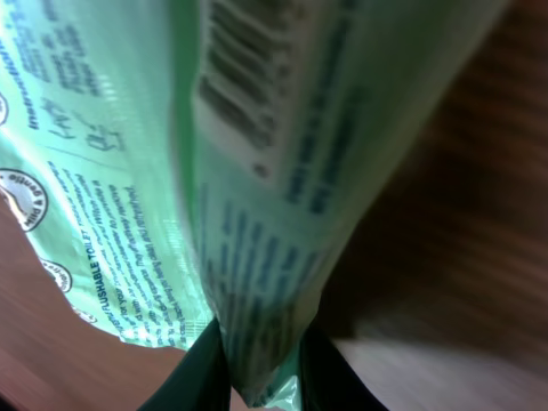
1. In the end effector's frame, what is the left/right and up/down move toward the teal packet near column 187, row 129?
2.1 centimetres left, then 4.9 centimetres up
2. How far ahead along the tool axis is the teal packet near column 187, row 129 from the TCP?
2.2 centimetres
